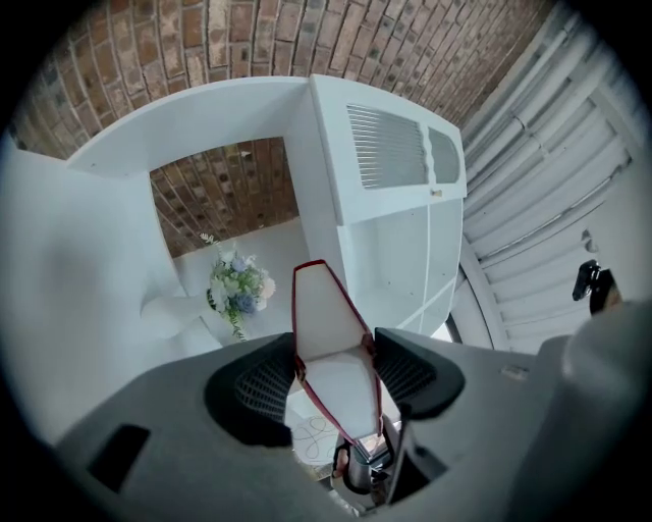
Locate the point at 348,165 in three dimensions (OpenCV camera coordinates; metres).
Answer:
(0.036, -0.168, 0.255)

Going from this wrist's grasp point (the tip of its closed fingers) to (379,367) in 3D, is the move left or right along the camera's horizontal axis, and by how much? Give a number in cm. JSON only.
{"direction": "right", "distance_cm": 2.3}

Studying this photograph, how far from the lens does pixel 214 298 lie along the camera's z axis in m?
0.265

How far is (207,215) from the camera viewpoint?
609 mm

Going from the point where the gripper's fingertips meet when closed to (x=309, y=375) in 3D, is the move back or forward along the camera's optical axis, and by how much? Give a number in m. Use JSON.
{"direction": "back", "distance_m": 0.035}

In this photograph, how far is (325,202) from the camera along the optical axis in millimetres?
291

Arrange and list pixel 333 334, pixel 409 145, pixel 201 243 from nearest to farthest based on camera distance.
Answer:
1. pixel 333 334
2. pixel 409 145
3. pixel 201 243

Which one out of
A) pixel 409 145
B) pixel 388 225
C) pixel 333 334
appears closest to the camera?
pixel 333 334

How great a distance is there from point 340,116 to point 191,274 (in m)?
1.008

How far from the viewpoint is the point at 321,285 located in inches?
4.68

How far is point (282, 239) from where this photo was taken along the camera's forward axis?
0.947 metres

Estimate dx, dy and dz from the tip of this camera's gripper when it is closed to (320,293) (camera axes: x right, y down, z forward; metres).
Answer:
(-0.015, -0.027, 0.004)

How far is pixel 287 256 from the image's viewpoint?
36.24 inches

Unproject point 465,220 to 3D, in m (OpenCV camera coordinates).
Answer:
(1.384, -0.378, 1.244)

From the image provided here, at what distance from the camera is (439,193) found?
398mm

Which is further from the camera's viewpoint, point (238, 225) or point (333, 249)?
point (238, 225)

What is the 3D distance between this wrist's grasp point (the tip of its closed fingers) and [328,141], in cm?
28.1

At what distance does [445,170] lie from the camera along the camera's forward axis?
43.3 cm

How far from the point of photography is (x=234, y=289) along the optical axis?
29.1 cm

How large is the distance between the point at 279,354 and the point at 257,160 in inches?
27.07

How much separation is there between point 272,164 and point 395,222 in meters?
0.558

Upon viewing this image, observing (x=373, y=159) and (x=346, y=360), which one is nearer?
(x=346, y=360)

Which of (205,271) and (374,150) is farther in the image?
(205,271)

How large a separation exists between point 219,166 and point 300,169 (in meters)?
0.371

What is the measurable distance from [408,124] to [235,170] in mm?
619

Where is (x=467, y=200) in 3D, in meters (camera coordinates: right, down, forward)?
(1.144, -0.477, 0.977)

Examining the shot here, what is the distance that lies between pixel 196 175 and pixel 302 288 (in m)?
0.659
